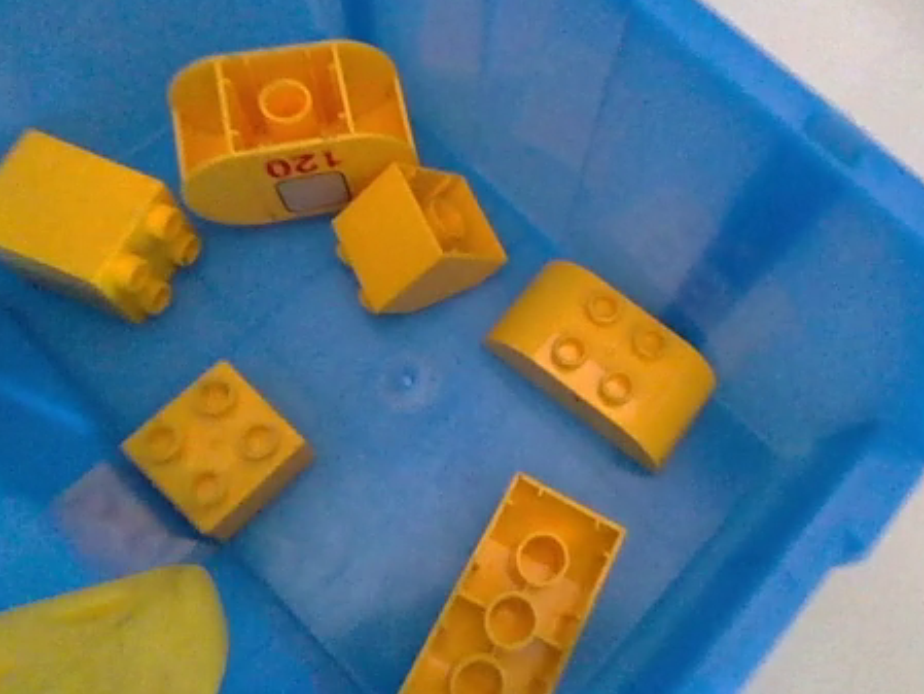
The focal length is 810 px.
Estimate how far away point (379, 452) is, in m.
0.22
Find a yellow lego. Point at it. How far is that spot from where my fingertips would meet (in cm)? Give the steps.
Where the fingertips would meet: pixel (590, 607), depth ≈ 9.4 cm
Yellow lego: pixel (478, 688), depth ≈ 18.8 cm
Forward = object depth - fingertip depth = 18.8 - 9.4 = 9.4 cm
Right of the fingertips ≈ -2.5 cm
Down from the fingertips ≈ 5.4 cm
Straight-line distance = √(forward² + right² + down²) = √(9.4² + (-2.5)² + 5.4²) = 11.1 cm
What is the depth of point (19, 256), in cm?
20.1
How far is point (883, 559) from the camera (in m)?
0.24
